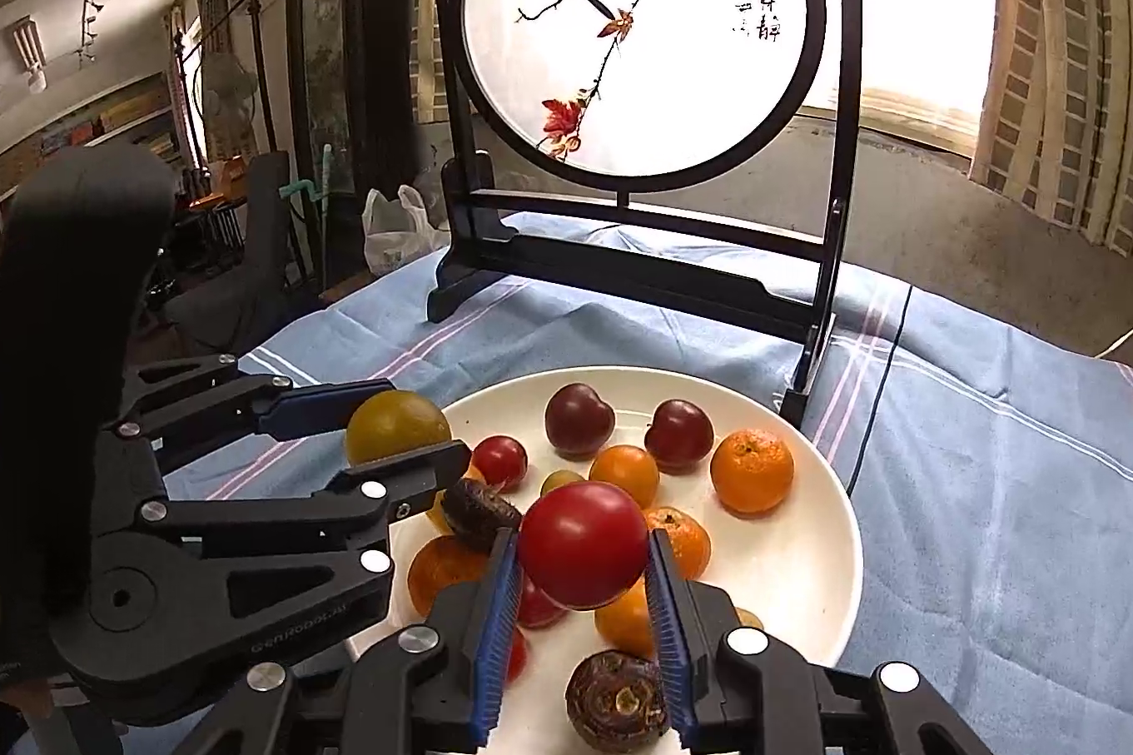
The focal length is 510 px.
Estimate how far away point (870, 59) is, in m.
0.696
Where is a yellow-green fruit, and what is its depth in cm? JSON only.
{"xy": [395, 426], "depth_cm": 16.6}
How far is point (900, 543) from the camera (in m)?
0.248
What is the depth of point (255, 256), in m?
1.694
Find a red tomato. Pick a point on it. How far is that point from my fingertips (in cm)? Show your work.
Where the fingertips would meet: at (588, 555), depth ≈ 12.9 cm
Red tomato: at (583, 543), depth ≈ 10.6 cm
Ahead = object depth - fingertip depth = 10.6 - 12.9 = -2.3 cm
Right of the fingertips ≈ -0.1 cm
Down from the fingertips ≈ -0.9 cm
Total distance = √(ahead² + right² + down²) = √((-2.3)² + (-0.1)² + (-0.9)²) = 2.5 cm
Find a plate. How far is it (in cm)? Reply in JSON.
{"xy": [814, 563], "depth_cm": 22.6}
